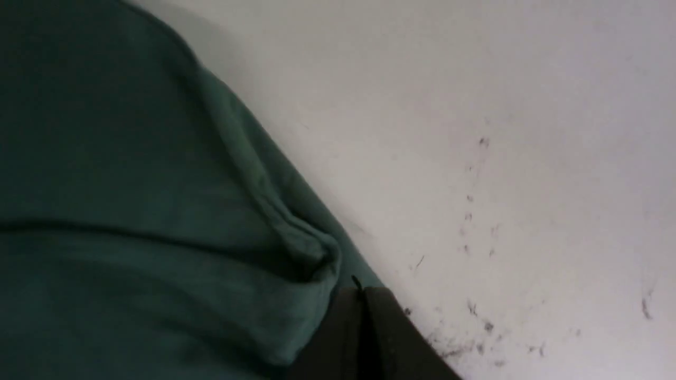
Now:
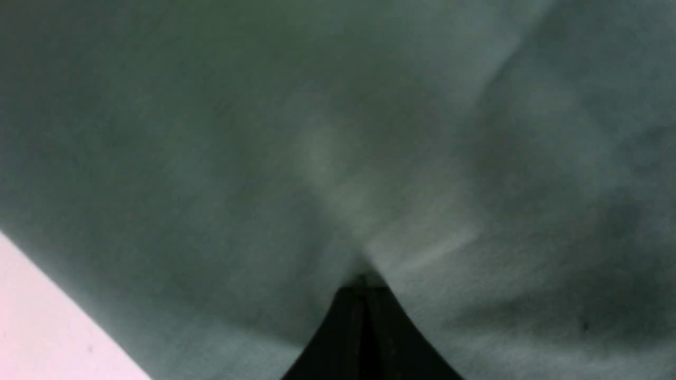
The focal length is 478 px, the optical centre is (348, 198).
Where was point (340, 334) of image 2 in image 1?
on the gripper
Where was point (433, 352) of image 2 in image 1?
on the gripper
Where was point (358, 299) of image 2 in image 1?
on the gripper
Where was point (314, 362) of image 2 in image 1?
on the gripper
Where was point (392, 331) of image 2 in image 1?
on the gripper
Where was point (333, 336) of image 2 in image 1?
on the gripper
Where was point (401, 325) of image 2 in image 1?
on the gripper
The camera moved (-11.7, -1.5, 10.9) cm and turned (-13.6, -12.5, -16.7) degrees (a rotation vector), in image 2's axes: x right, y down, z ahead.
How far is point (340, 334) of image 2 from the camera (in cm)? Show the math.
Same point in image 1: it moves with the camera, so can't triangulate
Estimated depth: about 9.1 cm
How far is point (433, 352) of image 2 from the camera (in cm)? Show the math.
Same point in image 1: it moves with the camera, so can't triangulate
Estimated depth: about 8.4 cm
